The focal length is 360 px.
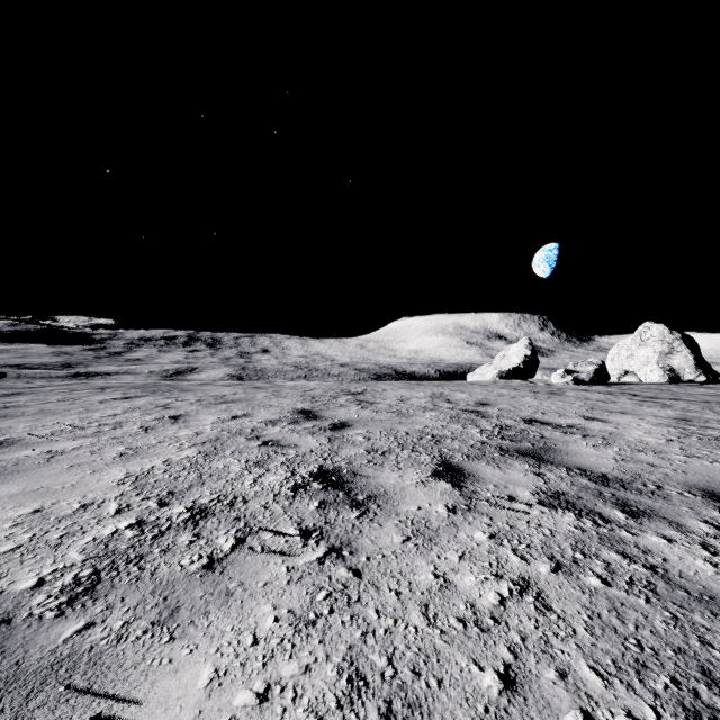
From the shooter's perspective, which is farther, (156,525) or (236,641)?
(156,525)

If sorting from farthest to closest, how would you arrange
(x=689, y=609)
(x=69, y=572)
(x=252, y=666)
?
(x=69, y=572) > (x=689, y=609) > (x=252, y=666)

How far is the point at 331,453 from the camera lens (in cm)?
363

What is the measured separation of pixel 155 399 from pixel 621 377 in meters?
34.5

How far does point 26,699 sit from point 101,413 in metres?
6.51

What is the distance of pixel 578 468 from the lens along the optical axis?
10.7 ft

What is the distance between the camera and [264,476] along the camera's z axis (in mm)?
2973

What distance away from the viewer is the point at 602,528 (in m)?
2.11

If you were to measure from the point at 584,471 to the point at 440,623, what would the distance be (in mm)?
2458

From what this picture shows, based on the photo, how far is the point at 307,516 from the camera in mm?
2250

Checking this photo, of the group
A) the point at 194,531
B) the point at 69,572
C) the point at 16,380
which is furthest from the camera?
the point at 16,380

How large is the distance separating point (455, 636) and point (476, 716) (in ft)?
0.93

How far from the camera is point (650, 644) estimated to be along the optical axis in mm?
1263

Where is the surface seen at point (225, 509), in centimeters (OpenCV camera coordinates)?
(-89, 99, 238)

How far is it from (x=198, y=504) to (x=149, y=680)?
1366mm

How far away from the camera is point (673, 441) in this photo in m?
4.29

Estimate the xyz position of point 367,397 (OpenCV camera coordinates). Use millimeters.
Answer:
(195, 1004, 9594)

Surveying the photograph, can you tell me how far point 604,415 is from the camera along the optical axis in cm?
621

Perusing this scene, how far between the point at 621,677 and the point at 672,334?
1503 inches

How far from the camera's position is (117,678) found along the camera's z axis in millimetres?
1163

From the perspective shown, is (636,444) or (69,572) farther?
(636,444)

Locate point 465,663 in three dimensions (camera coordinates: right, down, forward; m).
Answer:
(0.35, 1.01, 1.20)
